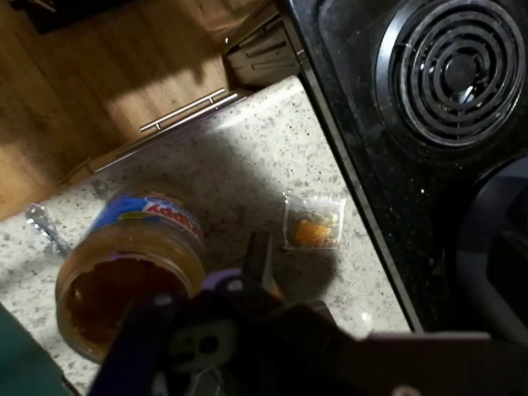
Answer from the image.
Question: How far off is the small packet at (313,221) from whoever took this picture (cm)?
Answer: Depth: 47.4 cm.

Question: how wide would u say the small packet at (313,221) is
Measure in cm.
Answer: Somewhere near 7.1 cm.

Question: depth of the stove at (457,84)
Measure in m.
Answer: Looks like 0.420 m.

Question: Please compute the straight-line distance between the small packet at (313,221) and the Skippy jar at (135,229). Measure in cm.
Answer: About 23.2 cm, straight-line.

